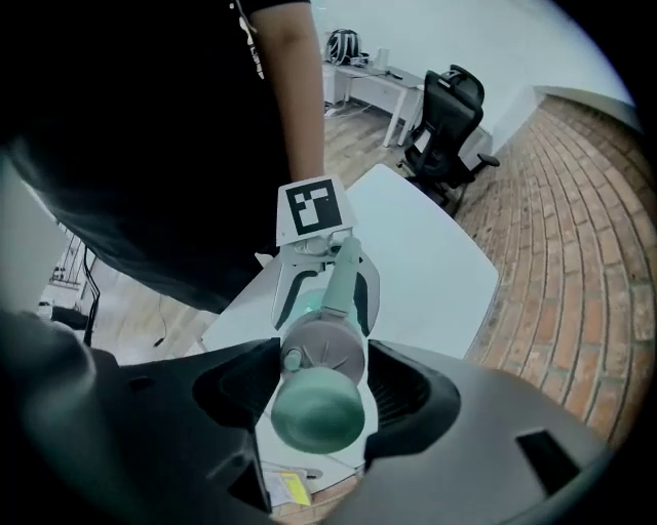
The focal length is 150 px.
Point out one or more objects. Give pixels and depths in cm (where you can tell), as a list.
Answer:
- bottle (309,307)
- collar (325,354): 9.0 cm

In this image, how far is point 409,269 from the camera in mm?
383

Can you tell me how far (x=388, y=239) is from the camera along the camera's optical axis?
1.316 ft

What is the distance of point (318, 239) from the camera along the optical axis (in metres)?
0.183

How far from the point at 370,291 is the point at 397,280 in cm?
22.4

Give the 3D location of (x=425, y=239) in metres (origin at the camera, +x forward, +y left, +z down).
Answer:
(0.403, -0.297, -0.079)

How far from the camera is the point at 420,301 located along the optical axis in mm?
363

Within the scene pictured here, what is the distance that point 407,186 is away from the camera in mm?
446

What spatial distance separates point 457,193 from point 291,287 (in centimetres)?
203.3

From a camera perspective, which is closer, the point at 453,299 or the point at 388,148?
the point at 453,299

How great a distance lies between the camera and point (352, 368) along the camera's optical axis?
9.4cm

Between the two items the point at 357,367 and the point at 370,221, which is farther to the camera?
the point at 370,221

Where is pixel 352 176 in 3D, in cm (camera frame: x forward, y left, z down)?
(135.5, -27.5, -85.9)

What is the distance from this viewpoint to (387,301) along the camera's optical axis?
1.194 ft

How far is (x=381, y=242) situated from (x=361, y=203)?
0.425 feet

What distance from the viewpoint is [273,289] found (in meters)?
0.361

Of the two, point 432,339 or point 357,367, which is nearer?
point 357,367

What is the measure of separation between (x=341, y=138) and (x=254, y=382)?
2.113 meters
